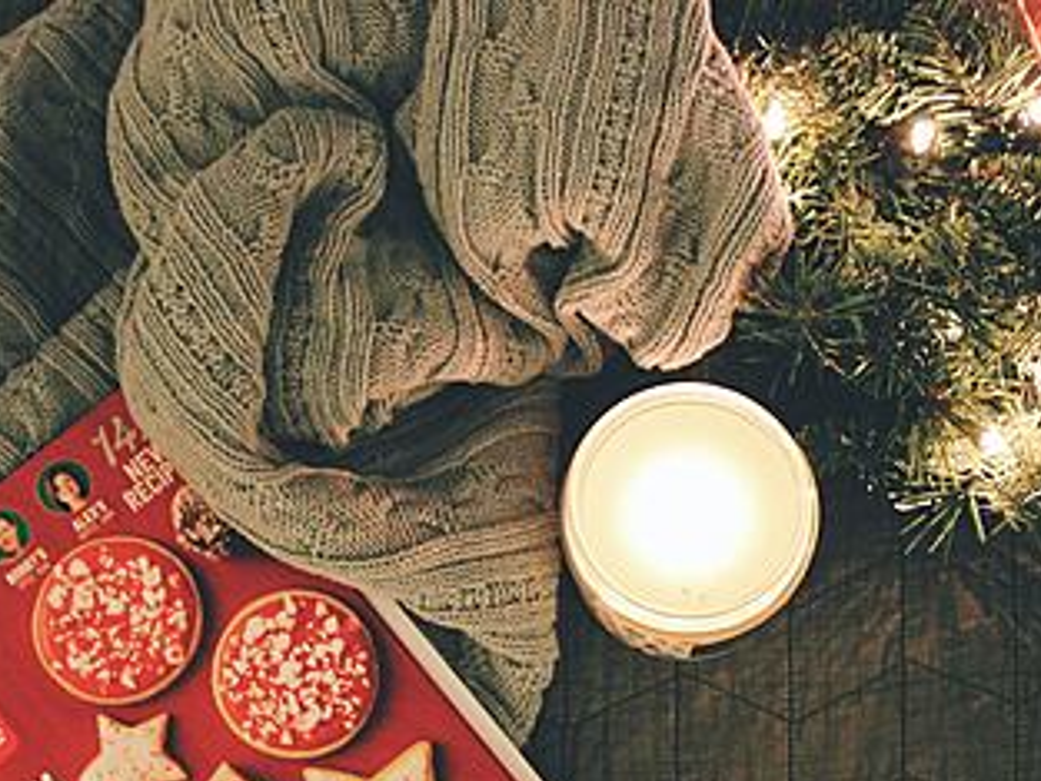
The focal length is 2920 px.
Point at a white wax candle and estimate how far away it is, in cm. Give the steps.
Pixel: (686, 516)
Opposite edges: (660, 649), (716, 387)
Apparent span = √((716 − 660)² + (649 − 387)²) = 268 px
True span ≈ 9.8 cm
Distance = focal length × true span / apparent span = 2920 × 9.8 / 268 = 106.8 cm
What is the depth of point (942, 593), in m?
1.134
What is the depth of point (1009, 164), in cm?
105.2
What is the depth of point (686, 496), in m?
1.065
